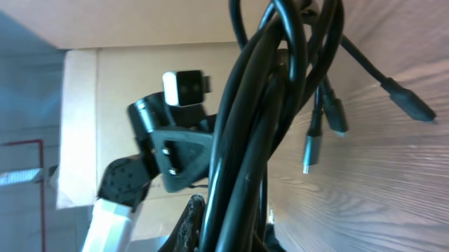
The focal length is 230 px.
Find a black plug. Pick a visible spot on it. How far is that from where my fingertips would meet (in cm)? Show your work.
Where the fingertips would meet: at (222, 208), depth: about 9.5 cm
Black plug: at (405, 99), depth: about 25.4 cm
Ahead = object depth - fingertip depth = 25.4 - 9.5 = 15.9 cm
Right of the fingertips: about 20.6 cm
Down from the fingertips: about -6.4 cm
Distance = sqrt(ahead^2 + right^2 + down^2) = sqrt(15.9^2 + 20.6^2 + (-6.4)^2) = 26.8 cm
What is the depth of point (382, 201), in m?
0.309
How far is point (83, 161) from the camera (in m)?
0.919
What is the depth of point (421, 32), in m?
0.228
